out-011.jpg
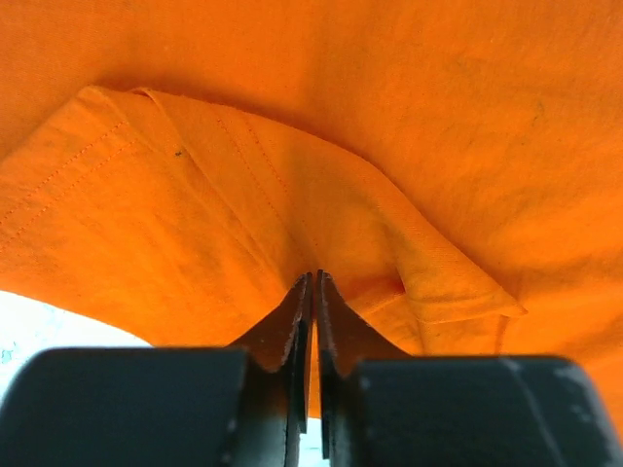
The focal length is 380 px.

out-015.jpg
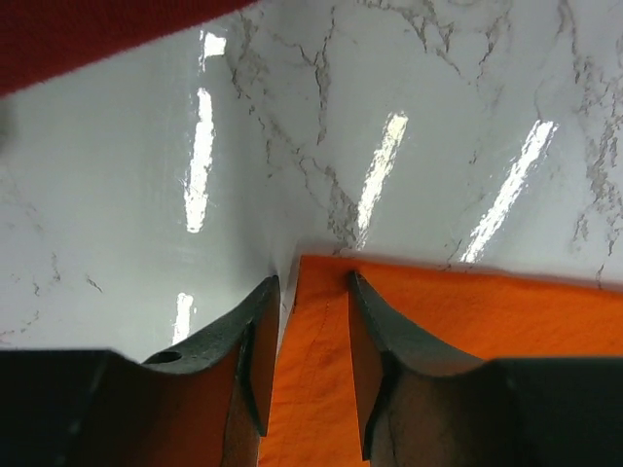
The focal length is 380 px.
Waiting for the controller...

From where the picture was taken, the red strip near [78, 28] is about 9.6 cm away.
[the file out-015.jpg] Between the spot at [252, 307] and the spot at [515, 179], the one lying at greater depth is the spot at [515, 179].
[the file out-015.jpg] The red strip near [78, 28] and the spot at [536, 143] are 14.0 cm apart.
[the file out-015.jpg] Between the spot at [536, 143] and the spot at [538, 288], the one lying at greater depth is the spot at [538, 288].
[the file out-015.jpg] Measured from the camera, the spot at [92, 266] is 14.0 cm away.
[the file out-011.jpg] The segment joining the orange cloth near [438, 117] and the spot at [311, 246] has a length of 6.5 cm.
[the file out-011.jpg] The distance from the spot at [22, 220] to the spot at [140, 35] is 8.3 cm.
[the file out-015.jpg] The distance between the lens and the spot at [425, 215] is 14.0 cm.
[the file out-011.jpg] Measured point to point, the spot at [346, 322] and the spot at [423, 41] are 8.8 cm apart.
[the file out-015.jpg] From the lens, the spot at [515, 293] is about 16.2 cm away.
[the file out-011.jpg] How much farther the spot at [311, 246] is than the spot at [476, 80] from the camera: 2.7 cm.
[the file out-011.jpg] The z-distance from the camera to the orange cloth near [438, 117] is 12.8 cm.
